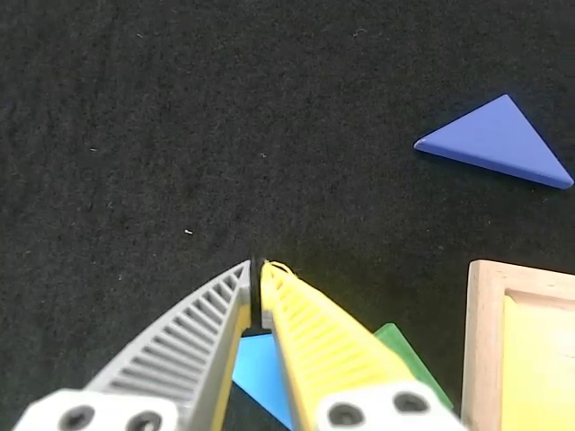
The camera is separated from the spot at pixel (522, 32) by 19.7 cm.
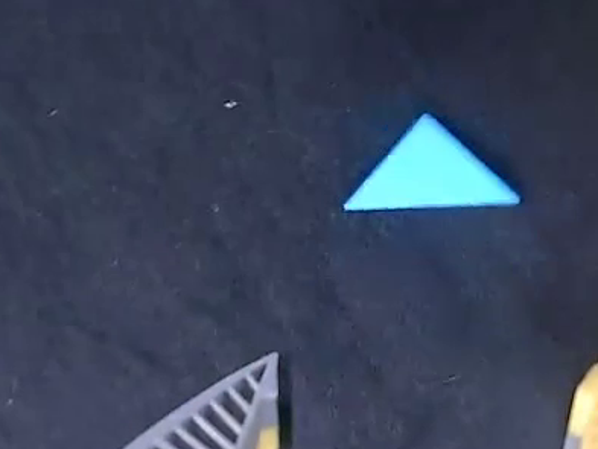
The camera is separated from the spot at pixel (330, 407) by 21.5 cm.
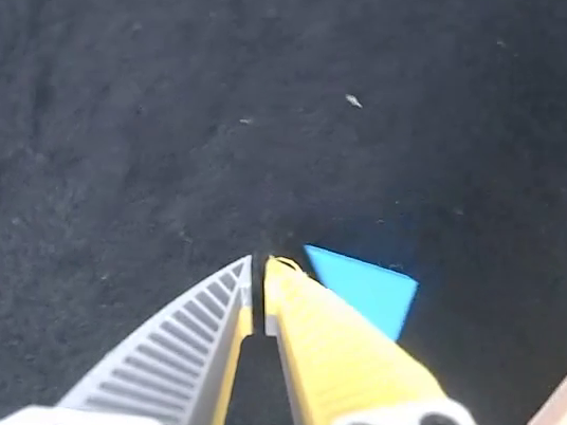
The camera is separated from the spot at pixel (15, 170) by 13.0 cm.
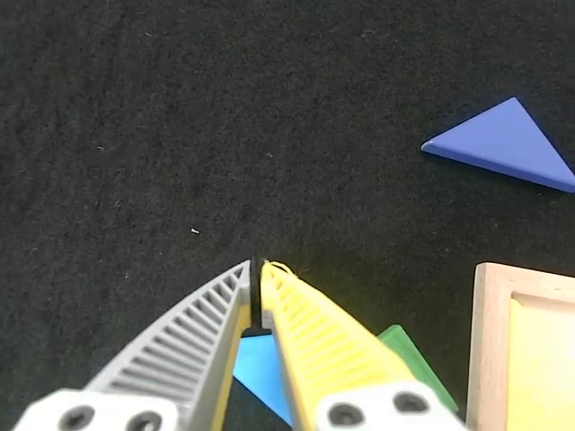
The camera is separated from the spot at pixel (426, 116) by 18.3 cm.
